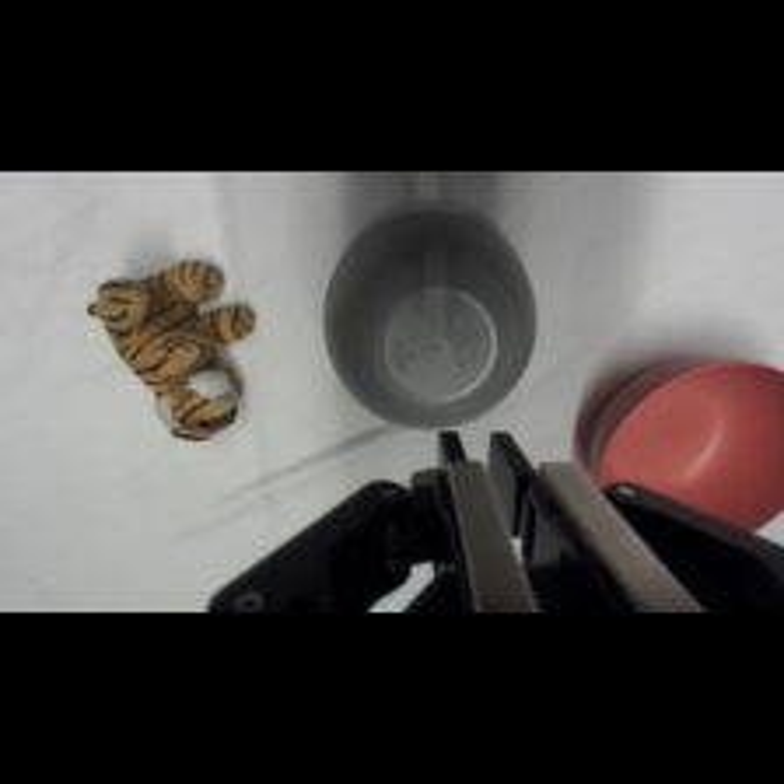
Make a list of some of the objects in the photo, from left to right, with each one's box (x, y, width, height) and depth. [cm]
tiger plush toy: [88, 262, 168, 179]; 30.3 cm
gray bowl: [326, 210, 210, 220]; 29.3 cm
red bowl: [588, 360, 196, 172]; 40.2 cm

